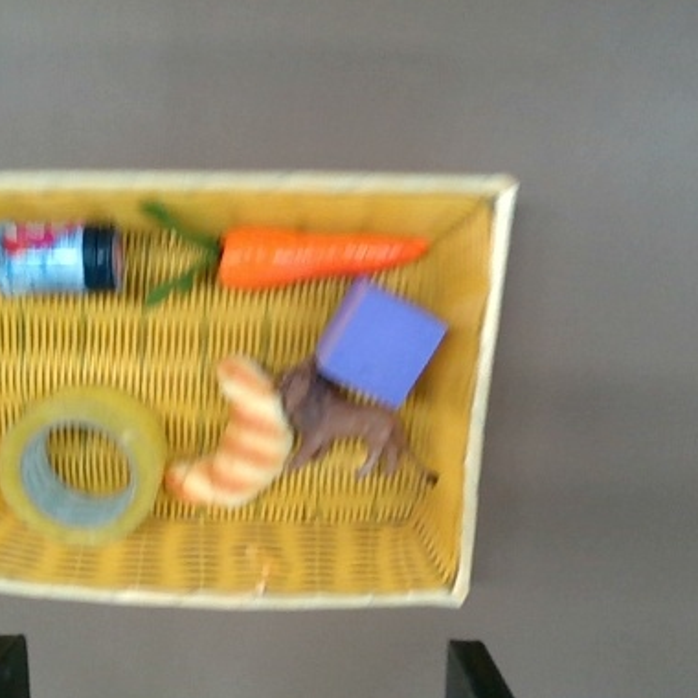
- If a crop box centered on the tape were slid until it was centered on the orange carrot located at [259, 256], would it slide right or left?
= right
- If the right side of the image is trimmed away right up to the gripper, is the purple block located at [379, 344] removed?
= yes
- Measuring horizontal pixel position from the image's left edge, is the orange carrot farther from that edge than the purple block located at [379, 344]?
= no
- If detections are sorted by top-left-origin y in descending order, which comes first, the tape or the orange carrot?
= the tape
